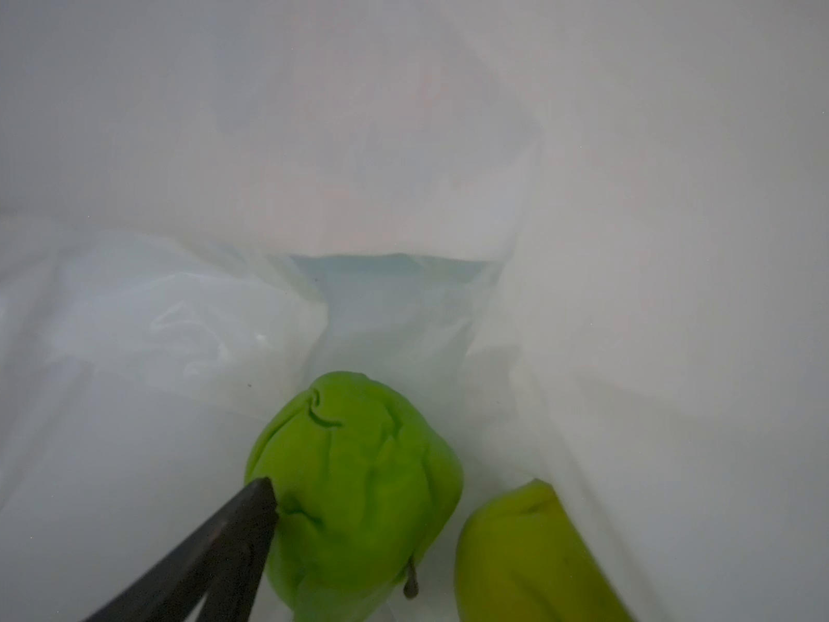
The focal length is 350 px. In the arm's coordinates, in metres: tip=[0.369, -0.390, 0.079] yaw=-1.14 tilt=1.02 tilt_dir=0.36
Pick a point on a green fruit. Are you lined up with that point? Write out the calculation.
Green fruit: at (361, 485)
Spot straight below the gripper: (435, 508)
Offset right in the image ≈ -0.022 m
Offset up in the image ≈ 0.005 m
Image right, in the arm's axes = (cos(yaw), sin(yaw)) = (cos(-1.14), sin(-1.14)) = (0.418, -0.909)
Image up, in the arm's axes = (-sin(yaw), cos(yaw)) = (0.909, 0.418)
Move = offset right · image right + offset up · image up = -0.022 · (0.418, -0.909) + 0.005 · (0.909, 0.418) = (-0.005, 0.022) m
Target = tip + move = (0.369, -0.390) + (-0.005, 0.022) = (0.364, -0.368) m
Length of the move = √((-0.005)² + 0.022²) = 0.023 m
Lined up (within 0.02 m)? 0.023 ≥ 0.02, so no
